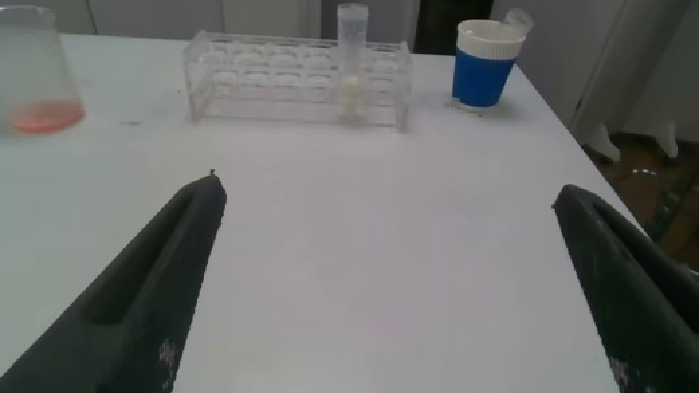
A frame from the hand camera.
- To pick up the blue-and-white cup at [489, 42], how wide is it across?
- Side to side, the width of the blue-and-white cup at [489, 42] is about 6.6cm.
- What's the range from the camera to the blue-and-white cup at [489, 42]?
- The camera is separated from the blue-and-white cup at [489, 42] by 47.9cm.
